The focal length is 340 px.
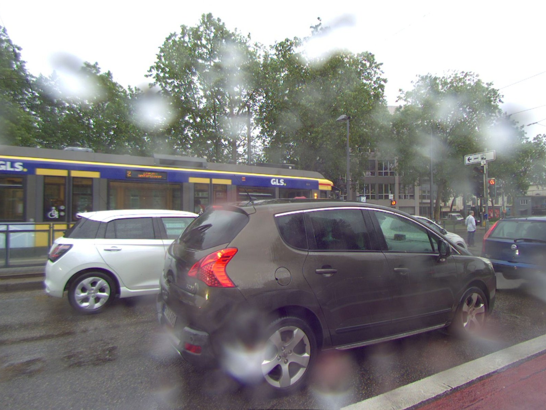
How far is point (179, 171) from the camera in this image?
455 inches

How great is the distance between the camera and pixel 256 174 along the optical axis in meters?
12.9

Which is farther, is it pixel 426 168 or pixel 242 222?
pixel 426 168

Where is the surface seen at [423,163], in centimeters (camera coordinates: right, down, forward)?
(2151, -564, 4702)

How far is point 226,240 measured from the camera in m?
2.68

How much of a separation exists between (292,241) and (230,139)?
3501 cm

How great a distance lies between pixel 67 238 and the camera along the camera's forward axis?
4937 millimetres

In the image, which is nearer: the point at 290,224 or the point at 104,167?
the point at 290,224

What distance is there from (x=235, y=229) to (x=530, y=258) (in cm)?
582

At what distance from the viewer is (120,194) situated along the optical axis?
1064 centimetres

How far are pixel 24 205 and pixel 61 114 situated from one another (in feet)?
136

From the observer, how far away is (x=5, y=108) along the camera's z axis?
27.2m

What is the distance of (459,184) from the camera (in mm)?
16056

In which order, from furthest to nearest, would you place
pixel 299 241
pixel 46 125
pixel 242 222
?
pixel 46 125 → pixel 299 241 → pixel 242 222

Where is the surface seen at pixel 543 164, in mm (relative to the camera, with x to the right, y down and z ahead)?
(53545, -7625, 64298)

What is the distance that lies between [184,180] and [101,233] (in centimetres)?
646

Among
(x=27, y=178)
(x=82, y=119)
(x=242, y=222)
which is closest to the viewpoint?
(x=242, y=222)

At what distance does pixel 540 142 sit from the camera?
2619 inches

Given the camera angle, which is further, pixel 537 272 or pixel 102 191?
pixel 102 191

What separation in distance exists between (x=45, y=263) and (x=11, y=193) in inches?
245

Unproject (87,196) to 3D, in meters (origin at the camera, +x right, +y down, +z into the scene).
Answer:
(-5.48, -0.24, 10.22)

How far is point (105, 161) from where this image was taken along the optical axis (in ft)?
34.5

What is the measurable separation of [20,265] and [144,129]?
33.2m
